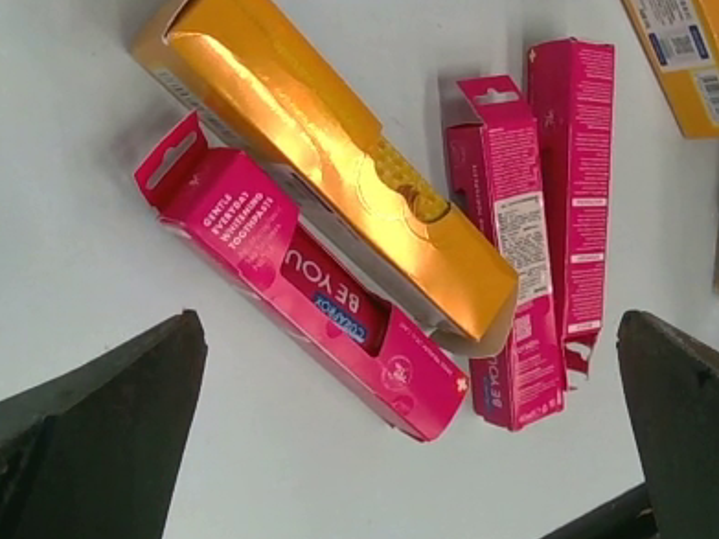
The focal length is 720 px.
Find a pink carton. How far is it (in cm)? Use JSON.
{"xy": [208, 192], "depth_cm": 26.2}
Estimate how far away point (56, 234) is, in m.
0.263
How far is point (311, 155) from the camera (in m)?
0.269
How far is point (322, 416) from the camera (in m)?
0.339
